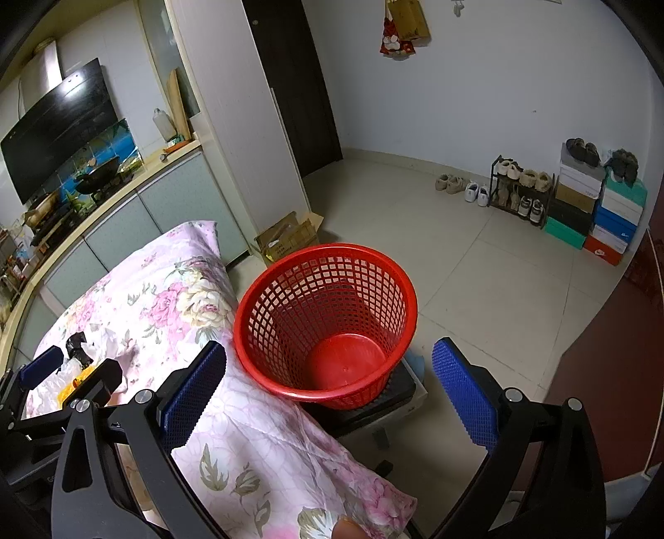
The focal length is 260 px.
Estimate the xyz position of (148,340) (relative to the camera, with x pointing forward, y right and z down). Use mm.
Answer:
(271, -243, 92)

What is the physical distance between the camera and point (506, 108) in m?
1.026

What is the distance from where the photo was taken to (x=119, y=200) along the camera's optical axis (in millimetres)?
850

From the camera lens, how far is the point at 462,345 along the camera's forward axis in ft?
2.755

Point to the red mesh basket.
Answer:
[286, 286]

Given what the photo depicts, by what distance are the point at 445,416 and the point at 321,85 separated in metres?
2.504

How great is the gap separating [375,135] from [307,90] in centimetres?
72.7

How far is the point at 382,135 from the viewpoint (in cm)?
193.5

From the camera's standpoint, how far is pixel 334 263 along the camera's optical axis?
0.353 m

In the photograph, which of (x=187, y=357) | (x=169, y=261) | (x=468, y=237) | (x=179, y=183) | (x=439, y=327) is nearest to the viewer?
(x=187, y=357)

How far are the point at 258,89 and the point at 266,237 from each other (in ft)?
2.300

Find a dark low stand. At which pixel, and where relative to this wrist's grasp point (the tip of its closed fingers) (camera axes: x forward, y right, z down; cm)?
(399,390), offset (23.1, 10.8, 14.9)

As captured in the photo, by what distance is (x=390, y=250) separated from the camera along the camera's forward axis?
4.214 ft

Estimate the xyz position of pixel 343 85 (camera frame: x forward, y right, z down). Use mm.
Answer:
(1777, 122, -1621)

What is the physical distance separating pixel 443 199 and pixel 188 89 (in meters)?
1.583

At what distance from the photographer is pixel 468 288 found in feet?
3.297

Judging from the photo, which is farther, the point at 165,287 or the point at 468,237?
the point at 468,237

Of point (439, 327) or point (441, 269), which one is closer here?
point (439, 327)

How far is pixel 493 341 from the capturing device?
2.644 feet
